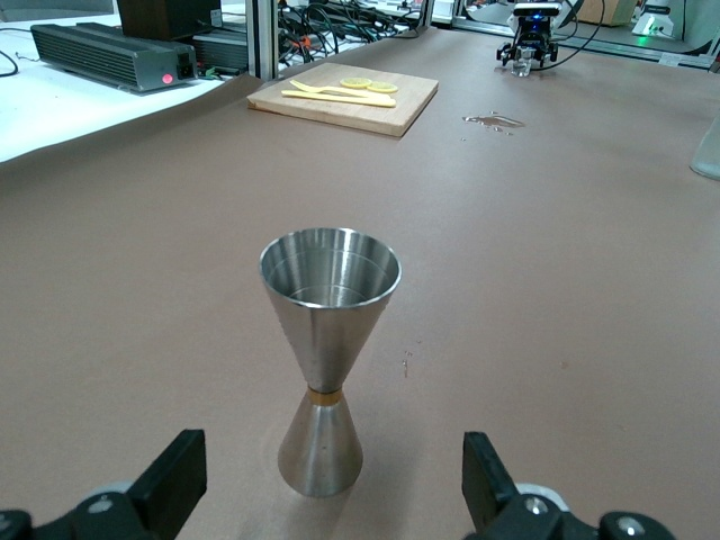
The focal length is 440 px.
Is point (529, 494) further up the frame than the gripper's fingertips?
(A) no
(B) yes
A
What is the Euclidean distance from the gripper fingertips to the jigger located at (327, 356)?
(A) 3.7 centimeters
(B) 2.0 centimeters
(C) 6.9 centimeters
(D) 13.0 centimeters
A
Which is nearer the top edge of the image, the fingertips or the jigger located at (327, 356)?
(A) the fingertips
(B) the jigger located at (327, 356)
B
